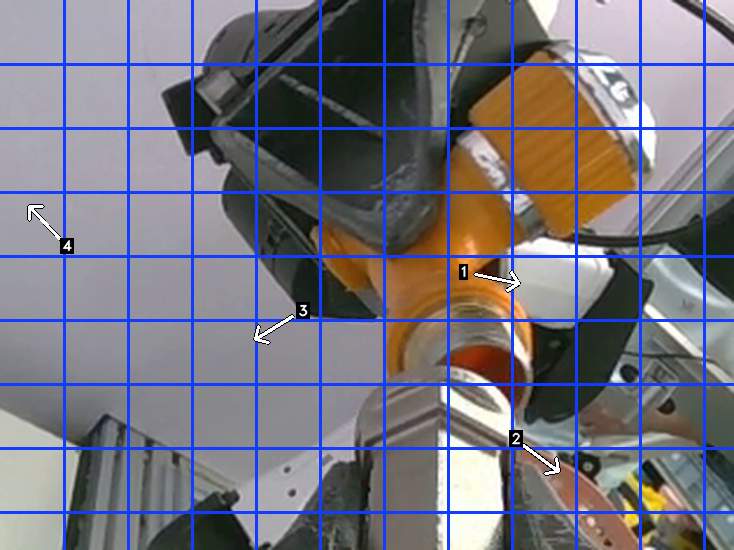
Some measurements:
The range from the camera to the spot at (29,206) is 30.8 inches.
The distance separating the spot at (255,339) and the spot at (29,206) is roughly 8.8 inches.
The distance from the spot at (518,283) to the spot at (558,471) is 27.7 inches.
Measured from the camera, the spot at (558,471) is 45.2 inches away.
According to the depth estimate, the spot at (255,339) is 34.1 inches from the camera.
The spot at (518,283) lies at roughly 20.1 inches from the camera.
